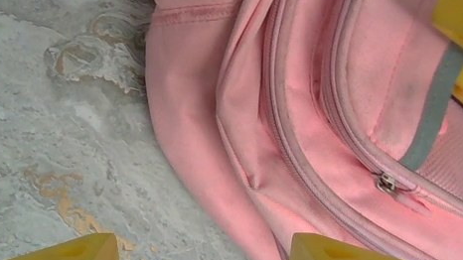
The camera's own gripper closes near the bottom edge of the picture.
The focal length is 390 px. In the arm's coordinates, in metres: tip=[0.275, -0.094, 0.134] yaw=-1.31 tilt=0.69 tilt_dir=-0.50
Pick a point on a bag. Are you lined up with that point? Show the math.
Bag: pixel (304, 67)
Going straight down, the gripper lands at: (88, 184)
Gap right in the picture ≈ 0.085 m
Gap up in the picture ≈ 0.057 m
Picture right, in the arm's axes = (cos(yaw), sin(yaw)) = (cos(-1.31), sin(-1.31)) = (0.258, -0.966)
Picture up, in the arm's axes = (-sin(yaw), cos(yaw)) = (0.966, 0.258)
Move = gap right * picture right + gap up * picture up = 0.085 * (0.258, -0.966) + 0.057 * (0.966, 0.258) = (0.077, -0.067) m
Target = tip + move = (0.275, -0.094) + (0.077, -0.067) = (0.352, -0.161) m
Distance to move = sqrt(0.077^2 + (-0.067)^2) = 0.102 m
Lined up (within 0.02 m)? 0.102 >= 0.02, so no
